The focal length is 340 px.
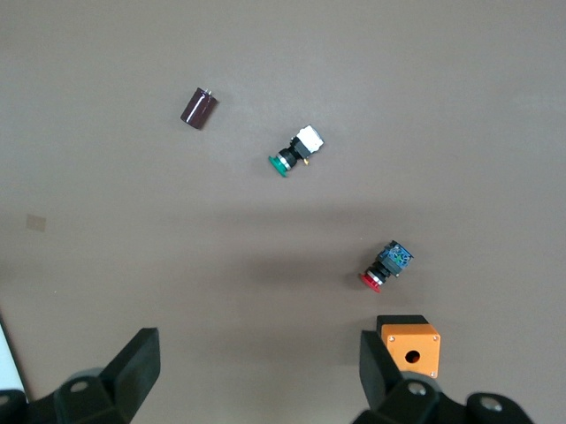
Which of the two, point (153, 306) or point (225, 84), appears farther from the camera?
point (153, 306)

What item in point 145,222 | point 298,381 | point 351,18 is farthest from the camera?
point 298,381

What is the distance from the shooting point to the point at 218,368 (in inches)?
22.62

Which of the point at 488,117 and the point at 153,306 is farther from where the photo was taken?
the point at 153,306

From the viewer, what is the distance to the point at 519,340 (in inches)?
22.02

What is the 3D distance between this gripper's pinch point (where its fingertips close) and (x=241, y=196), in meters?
0.374

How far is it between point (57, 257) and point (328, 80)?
0.503m

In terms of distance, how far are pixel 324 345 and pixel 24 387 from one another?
1.698 feet

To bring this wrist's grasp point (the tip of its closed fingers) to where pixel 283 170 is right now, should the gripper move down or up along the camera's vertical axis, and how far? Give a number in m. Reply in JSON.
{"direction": "up", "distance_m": 0.120}

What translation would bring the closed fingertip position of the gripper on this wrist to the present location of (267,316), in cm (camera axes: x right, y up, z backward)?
(-1.8, -10.9, -39.4)

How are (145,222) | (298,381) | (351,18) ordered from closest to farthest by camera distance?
1. (351,18)
2. (145,222)
3. (298,381)

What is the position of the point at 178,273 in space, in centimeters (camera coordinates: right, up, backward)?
(-17.1, -9.6, -54.6)

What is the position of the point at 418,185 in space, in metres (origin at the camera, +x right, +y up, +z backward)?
(0.202, 0.043, -0.518)

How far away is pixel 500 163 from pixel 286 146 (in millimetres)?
323

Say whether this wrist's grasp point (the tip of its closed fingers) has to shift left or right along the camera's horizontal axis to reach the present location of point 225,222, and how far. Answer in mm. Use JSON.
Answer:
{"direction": "left", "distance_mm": 81}

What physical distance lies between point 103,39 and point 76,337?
474 millimetres

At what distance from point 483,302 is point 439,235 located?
0.138 meters

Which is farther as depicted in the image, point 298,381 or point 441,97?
point 298,381

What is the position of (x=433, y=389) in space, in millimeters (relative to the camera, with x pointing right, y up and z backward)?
(46, -55, -105)

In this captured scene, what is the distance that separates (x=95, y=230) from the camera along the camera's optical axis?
1.755 ft

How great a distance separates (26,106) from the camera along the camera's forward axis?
0.504 metres

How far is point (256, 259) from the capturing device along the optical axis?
1.774ft

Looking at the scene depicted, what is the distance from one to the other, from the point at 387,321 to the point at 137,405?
47.7 centimetres

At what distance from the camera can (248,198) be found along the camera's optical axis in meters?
0.524

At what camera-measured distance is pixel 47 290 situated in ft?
1.814

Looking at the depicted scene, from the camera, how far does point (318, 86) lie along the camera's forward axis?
0.494m

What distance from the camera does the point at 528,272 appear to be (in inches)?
21.25
